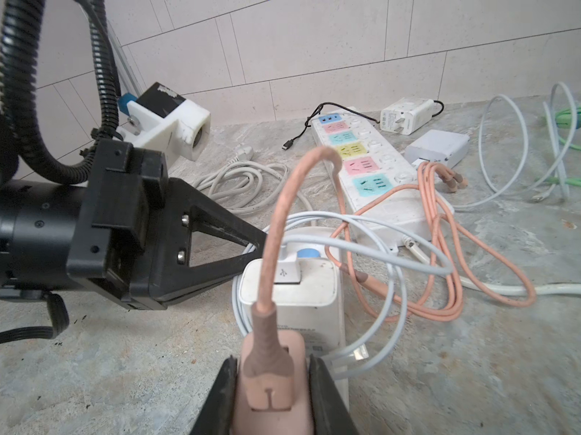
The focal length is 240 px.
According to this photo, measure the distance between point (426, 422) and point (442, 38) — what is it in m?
0.526

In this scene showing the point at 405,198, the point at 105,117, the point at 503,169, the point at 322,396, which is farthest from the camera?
the point at 503,169

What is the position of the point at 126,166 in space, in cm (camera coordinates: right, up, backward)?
(-7.9, 2.2, -11.4)

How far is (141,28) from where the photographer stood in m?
0.596

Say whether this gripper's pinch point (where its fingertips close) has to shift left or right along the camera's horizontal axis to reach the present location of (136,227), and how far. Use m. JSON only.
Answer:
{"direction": "left", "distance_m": 0.063}

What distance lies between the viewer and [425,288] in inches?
7.63

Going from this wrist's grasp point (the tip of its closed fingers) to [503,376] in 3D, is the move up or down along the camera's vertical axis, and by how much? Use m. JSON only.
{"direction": "down", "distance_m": 0.032}

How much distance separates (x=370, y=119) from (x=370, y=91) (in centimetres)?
8.6

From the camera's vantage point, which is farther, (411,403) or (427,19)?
(427,19)

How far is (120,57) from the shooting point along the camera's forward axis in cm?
64.2

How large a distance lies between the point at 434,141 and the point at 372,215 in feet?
0.511

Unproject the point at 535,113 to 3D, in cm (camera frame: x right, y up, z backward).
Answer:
(34.4, 13.6, -38.0)

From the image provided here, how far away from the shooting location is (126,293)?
12.6 cm

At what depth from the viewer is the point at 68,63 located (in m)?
0.558

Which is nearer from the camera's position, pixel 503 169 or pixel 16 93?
pixel 16 93

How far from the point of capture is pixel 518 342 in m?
0.160

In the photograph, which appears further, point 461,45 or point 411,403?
point 461,45

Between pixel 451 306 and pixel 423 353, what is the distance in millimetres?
38

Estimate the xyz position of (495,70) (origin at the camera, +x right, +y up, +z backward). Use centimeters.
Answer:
(33.9, 22.8, -44.9)

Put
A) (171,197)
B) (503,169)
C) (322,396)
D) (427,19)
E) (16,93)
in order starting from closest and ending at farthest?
(322,396) → (16,93) → (171,197) → (503,169) → (427,19)

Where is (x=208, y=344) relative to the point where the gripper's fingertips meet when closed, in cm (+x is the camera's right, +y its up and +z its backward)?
(-6.0, -4.0, -9.8)

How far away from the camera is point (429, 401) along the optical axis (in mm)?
142

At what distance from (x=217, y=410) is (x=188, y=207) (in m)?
0.106

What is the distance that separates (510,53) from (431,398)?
20.50 inches

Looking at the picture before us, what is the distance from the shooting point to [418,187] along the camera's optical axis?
0.220 meters

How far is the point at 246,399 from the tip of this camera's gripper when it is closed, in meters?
0.023

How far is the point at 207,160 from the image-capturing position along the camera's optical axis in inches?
18.79
